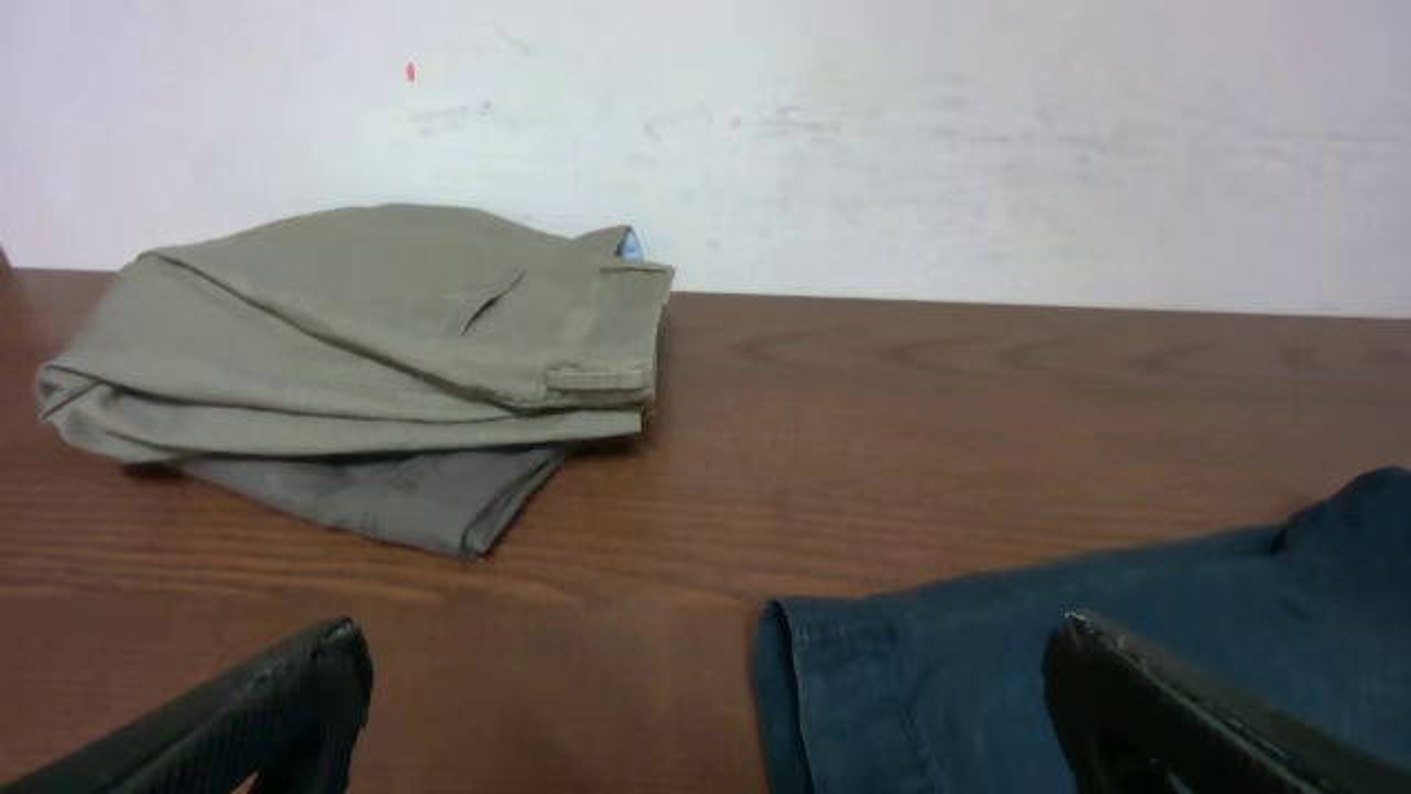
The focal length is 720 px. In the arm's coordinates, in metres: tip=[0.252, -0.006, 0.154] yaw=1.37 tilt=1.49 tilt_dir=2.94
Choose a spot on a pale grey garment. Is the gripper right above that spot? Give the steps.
Pale grey garment: at (389, 329)
Going straight down, the gripper lands: below the picture
Offset right in the picture ≈ -0.166 m
Offset up in the picture ≈ 0.285 m
Picture right, in the arm's axes = (cos(yaw), sin(yaw)) = (cos(1.37), sin(1.37)) = (0.199, 0.980)
Picture up, in the arm's axes = (-sin(yaw), cos(yaw)) = (-0.980, 0.199)
Move = offset right · picture right + offset up · picture up = -0.166 · (0.199, 0.980) + 0.285 · (-0.980, 0.199) = (-0.312, -0.106) m
New position = tip + move = (0.252, -0.006) + (-0.312, -0.106) = (-0.060, -0.112) m
Length of the move = √((-0.312)² + (-0.106)²) = 0.330 m
Lined up (within 0.02 m)? 0.330 ≥ 0.02, so no
